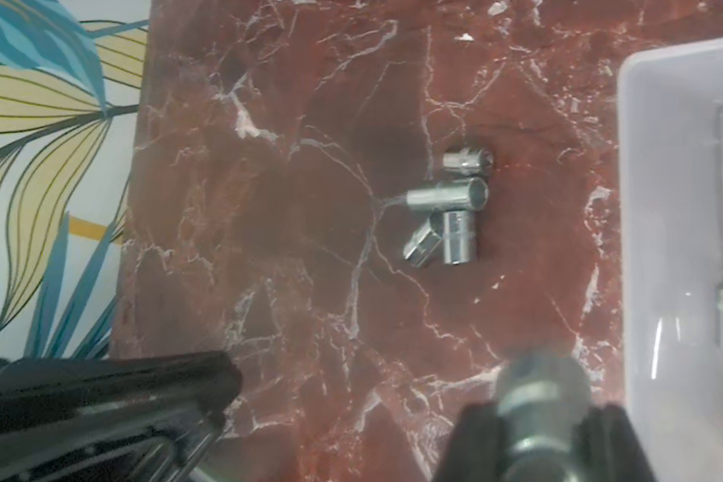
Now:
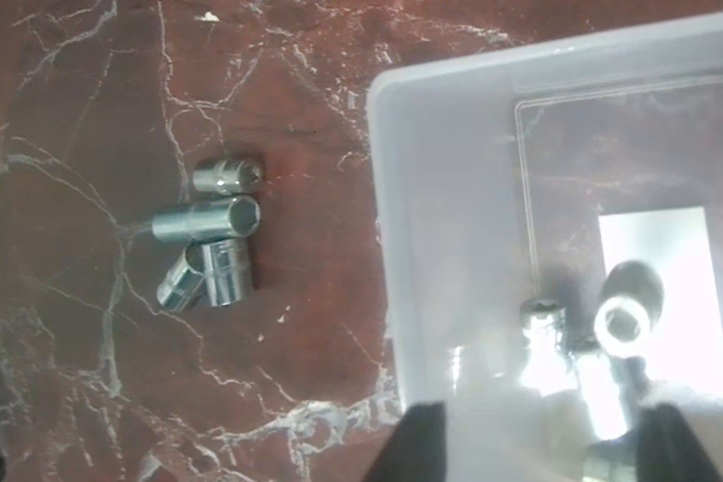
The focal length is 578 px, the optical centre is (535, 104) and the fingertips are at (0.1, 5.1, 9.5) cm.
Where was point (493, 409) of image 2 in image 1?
[680, 381]
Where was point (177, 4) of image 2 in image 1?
[442, 27]
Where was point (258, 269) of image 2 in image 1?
[482, 241]
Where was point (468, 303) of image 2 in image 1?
[666, 283]
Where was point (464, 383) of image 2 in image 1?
[659, 354]
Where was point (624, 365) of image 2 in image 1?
out of view
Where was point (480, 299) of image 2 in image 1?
[677, 280]
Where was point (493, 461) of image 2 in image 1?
[675, 430]
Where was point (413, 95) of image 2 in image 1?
[656, 75]
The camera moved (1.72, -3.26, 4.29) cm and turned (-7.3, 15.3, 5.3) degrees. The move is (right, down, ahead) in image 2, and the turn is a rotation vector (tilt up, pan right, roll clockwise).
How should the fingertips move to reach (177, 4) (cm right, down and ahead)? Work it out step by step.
Same point in image 1: (442, 27)
Lens distortion: small
Corrected for the turn = (442, 27) rotated by (7.3, -15.3, -5.3) degrees = (256, -43)
Shift in x = 256 − 177 = 79 px
Pixels from centre = 256 − 535 = -279 px
Depth = (focal length × move right − pixels from centre × move ahead) / shift = (578 × 1.72 − (-279) × 4.29) / 79 = (994.16 − (-1196.91)) / 79 = 2191.07 / 79 = 27.7 cm
Right of the camera ≈ -17.2 cm
Down from the camera ≈ -4.5 cm
Offset = (right, down, depth) − fingertips = (-17.2, -4.5, 27.7) − (0.1, 5.1, 9.5) = (-17.3, -9.6, 18.2) cm
Is that point where the fingertips would close? no
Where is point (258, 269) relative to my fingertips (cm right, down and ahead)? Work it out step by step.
Same point in image 1: (482, 241)
Lens distortion: small
Corrected for the turn = (482, 241) rotated by (7.3, -15.3, -5.3) degrees = (332, 182)
Shift in y = 182 − 269 = -87 px
Pixels from centre = 182 − 104 = 78 px
Depth = (focal length × move down − pixels from centre × move ahead) / shift = (578 × (-3.26) − 78 × 4.29) / (-87) = (-1884.28 − 334.62) / (-87) = -2218.9 / (-87) = 25.5 cm
Right of the camera ≈ -12.2 cm
Down from the camera ≈ 6.8 cm
Offset = (right, down, depth) − fingertips = (-12.2, 6.8, 25.5) − (0.1, 5.1, 9.5) = (-12.3, 1.7, 16.0) cm
Is that point where the fingertips would close? no
